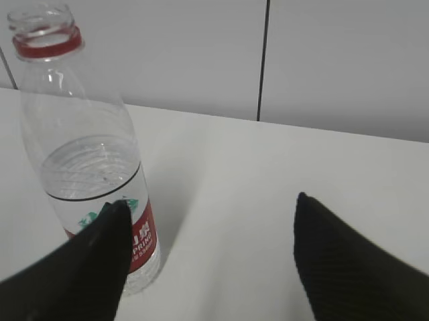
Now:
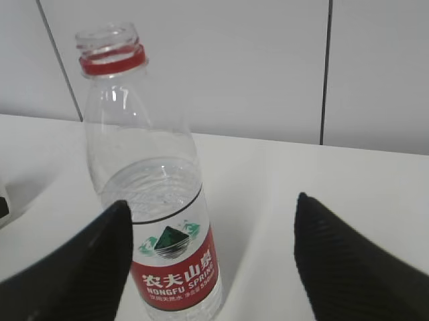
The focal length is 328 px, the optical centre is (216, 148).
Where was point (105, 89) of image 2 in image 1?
[41, 71]
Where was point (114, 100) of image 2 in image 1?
[50, 82]
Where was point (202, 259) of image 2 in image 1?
[140, 230]
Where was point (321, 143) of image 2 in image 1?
[258, 119]
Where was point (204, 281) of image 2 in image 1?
[142, 250]
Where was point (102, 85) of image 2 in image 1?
[37, 67]
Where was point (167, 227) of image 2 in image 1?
[106, 203]
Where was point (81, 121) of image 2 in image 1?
[15, 89]
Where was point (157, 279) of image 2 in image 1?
hidden
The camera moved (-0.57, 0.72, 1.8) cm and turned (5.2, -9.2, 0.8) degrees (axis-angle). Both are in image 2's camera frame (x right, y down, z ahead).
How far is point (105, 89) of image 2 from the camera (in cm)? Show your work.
Match in image 1: (41, 71)
Lens distortion: small
Without the rotation = (41, 71) rotated by (-5.2, 9.2, -0.8) degrees = (105, 108)
Shift in y = 108 - 89 = 19 px
Pixels from centre = 108 - 148 = -40 px
Depth = (focal length · move down - pixels from centre · move ahead) / shift = (328 · 0.72 - (-40) · 1.8) / 19 = (236.16 - (-72)) / 19 = 308.16 / 19 = 16.2 cm
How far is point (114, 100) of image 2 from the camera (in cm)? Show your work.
Match in image 1: (50, 82)
Lens distortion: small
Without the rotation = (50, 82) rotated by (-5.2, 9.2, -0.8) degrees = (113, 118)
Shift in y = 118 - 100 = 18 px
Pixels from centre = 118 - 148 = -30 px
Depth = (focal length · move down - pixels from centre · move ahead) / shift = (328 · 0.72 - (-30) · 1.8) / 18 = (236.16 - (-54)) / 18 = 290.16 / 18 = 16.1 cm
